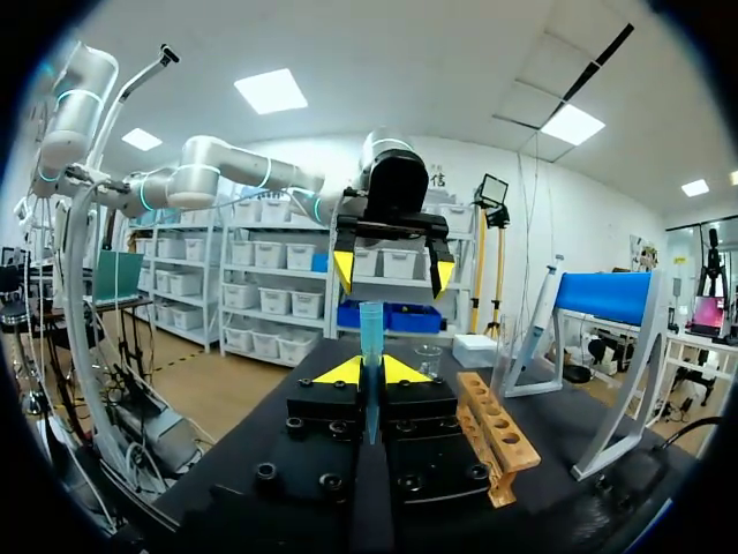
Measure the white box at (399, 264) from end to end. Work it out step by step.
Physical size ~ 24.6 cm
Opposite edges: (384, 263), (414, 265)
Apparent size = sqrt((414 - 384)**2 + (265 - 263)**2) = 30 px
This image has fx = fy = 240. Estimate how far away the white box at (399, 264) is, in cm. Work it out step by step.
Depth = focal length * physical size / apparent size = 240 * 24.6 / 30 = 196.8 cm
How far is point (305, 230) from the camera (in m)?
2.282
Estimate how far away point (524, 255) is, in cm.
239.3
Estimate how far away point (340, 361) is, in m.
0.621
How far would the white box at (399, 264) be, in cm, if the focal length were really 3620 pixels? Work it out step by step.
Depth = focal length * physical size / apparent size = 3620 * 24.6 / 30 = 2968.4 cm
